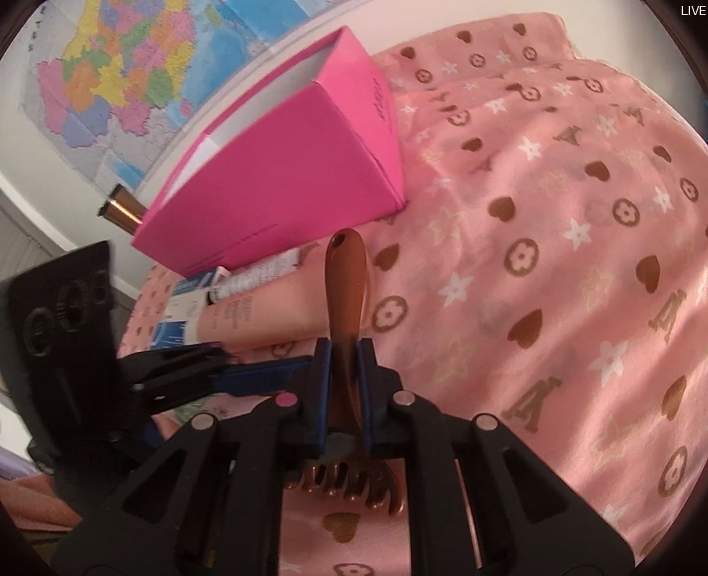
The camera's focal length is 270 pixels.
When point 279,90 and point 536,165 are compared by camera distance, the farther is point 279,90.
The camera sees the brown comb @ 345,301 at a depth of 5.1 in.
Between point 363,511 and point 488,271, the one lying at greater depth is point 488,271.
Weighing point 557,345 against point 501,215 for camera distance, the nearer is point 557,345.
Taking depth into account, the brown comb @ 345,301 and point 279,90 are 13.4 in apart.
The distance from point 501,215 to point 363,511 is 6.7 in.
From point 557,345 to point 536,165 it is 4.6 in.
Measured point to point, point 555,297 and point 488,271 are 1.5 in apart.
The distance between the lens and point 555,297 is 3.8 in.
